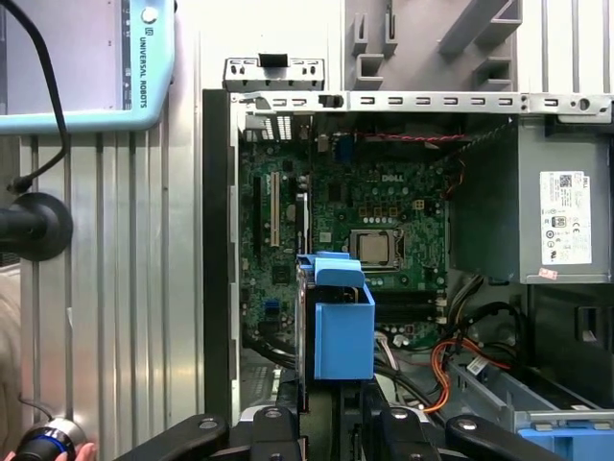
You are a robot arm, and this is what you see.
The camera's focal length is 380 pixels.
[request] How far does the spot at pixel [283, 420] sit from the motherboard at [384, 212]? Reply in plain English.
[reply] From the motherboard at [384, 212] to the spot at pixel [283, 420] it is 36.7 centimetres.
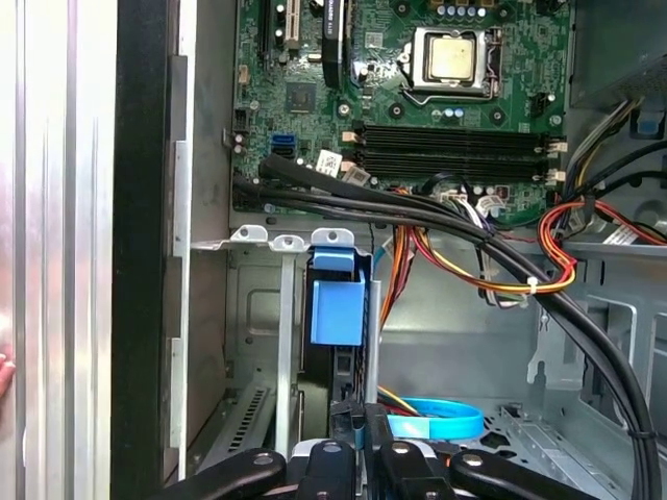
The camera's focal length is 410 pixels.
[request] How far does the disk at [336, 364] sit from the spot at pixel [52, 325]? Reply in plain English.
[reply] From the spot at pixel [52, 325] to the disk at [336, 364] it is 27.4 centimetres.
